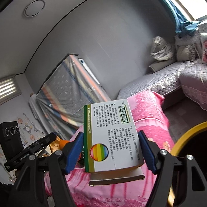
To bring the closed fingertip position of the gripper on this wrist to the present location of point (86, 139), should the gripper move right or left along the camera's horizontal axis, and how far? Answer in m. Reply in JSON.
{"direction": "left", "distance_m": 0.032}

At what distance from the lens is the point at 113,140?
10.3 cm

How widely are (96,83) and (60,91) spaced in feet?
2.578

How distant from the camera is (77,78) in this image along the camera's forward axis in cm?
173.5

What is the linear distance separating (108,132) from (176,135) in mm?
974

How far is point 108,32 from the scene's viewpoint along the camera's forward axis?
1.731 meters

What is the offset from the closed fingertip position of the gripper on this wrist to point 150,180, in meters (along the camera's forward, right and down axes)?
(0.031, 0.096, 0.140)

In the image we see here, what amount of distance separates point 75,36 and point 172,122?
256.0 centimetres

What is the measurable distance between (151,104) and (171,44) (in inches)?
70.06

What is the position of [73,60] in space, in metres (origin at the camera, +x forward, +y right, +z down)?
(1.633, -0.557, -0.789)

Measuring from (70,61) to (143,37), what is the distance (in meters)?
1.578

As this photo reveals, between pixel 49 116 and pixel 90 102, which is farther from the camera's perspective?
pixel 49 116

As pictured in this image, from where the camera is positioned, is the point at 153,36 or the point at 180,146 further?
the point at 153,36

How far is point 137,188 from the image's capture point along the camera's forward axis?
6.01 inches

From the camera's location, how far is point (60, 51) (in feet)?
6.967

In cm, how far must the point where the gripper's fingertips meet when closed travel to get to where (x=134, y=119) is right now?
33.6

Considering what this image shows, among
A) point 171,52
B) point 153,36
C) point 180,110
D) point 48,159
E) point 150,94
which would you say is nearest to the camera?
point 48,159

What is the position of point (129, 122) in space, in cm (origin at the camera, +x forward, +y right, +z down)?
(11.6, 3.2, 2.3)

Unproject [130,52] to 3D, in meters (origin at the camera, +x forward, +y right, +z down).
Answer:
(1.805, 0.544, -1.073)

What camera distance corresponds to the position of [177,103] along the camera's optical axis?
1.064 m

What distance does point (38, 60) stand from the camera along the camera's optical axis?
237.3cm

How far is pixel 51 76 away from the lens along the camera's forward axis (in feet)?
6.047

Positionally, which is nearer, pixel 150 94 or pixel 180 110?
pixel 150 94

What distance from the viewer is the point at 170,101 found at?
1.048 metres

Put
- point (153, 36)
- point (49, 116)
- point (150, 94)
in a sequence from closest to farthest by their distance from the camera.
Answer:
1. point (150, 94)
2. point (153, 36)
3. point (49, 116)

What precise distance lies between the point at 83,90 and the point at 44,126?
172.9cm

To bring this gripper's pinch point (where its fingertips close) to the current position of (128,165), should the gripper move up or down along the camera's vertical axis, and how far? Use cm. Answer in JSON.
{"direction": "down", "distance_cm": 1.9}
